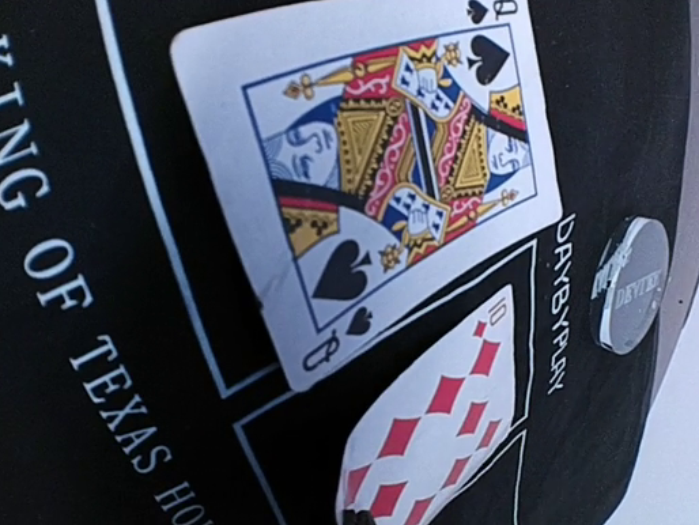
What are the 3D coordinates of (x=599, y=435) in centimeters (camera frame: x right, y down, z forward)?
(13.4, 9.1, 21.0)

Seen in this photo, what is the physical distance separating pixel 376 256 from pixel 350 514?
52 millimetres

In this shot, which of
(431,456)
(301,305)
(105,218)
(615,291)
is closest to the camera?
(105,218)

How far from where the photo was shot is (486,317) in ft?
0.382

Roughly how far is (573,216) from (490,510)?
11.5cm

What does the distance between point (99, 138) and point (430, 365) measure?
85 mm

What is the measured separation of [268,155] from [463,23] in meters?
0.052

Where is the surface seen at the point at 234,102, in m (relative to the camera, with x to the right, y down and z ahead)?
(-0.016, -0.023, 0.061)

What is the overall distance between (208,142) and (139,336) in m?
0.030

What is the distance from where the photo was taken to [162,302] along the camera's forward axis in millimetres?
64

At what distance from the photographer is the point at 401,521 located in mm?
115

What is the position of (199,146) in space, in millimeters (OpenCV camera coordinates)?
(-21, -16, 61)

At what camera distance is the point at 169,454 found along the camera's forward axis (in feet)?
0.229

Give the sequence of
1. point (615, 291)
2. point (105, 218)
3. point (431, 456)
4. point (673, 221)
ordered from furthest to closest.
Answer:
1. point (673, 221)
2. point (615, 291)
3. point (431, 456)
4. point (105, 218)

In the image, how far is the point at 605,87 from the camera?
128 mm

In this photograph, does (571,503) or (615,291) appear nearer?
(615,291)

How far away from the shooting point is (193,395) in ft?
0.231

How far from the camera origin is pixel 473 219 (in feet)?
0.333

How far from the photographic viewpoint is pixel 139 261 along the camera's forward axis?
0.060 metres

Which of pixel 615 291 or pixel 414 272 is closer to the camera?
pixel 414 272

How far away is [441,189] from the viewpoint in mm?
93

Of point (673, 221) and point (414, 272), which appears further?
point (673, 221)

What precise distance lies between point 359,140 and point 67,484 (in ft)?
0.249
